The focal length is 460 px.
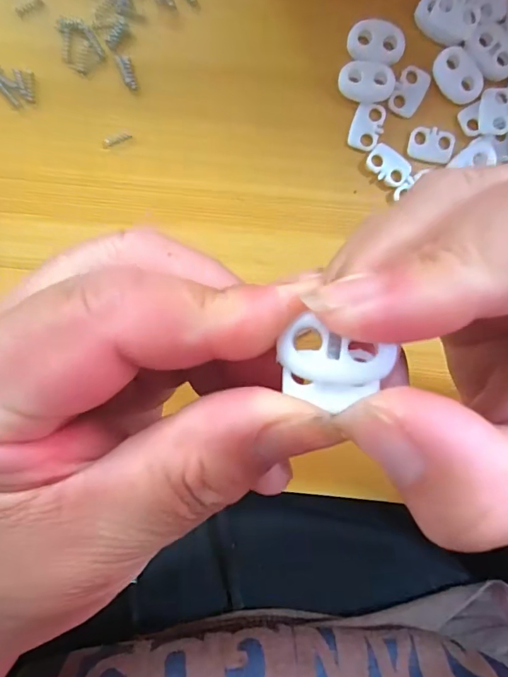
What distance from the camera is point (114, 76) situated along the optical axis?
192mm

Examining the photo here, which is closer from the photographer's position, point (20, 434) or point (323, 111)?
point (20, 434)

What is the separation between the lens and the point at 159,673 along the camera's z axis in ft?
0.538

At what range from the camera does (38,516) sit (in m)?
0.090

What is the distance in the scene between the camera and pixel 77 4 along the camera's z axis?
0.188 m

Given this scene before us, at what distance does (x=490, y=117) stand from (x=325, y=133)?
6.5 centimetres

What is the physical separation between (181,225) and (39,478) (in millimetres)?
136

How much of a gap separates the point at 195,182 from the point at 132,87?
45 mm

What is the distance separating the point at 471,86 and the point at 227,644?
0.772 ft

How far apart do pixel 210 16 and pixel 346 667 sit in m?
0.257

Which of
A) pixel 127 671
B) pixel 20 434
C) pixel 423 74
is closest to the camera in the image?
pixel 20 434

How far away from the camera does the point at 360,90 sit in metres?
0.186

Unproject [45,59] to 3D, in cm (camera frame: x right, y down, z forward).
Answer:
(-8.7, -11.6, 19.3)

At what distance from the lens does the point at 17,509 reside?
0.089m

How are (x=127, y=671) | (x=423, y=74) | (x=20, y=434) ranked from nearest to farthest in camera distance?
1. (x=20, y=434)
2. (x=127, y=671)
3. (x=423, y=74)

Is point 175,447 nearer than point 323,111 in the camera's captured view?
Yes

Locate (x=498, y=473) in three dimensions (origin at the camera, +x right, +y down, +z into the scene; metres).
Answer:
(0.039, 0.022, 0.074)

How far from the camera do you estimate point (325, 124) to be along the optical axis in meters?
0.193

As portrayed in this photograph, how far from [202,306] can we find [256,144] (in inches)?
5.41

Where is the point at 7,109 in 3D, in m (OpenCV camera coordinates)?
(-0.104, -0.096, 0.195)

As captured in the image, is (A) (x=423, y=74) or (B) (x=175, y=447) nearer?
(B) (x=175, y=447)

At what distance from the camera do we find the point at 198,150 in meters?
0.198

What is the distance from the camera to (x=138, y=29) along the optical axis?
189 mm
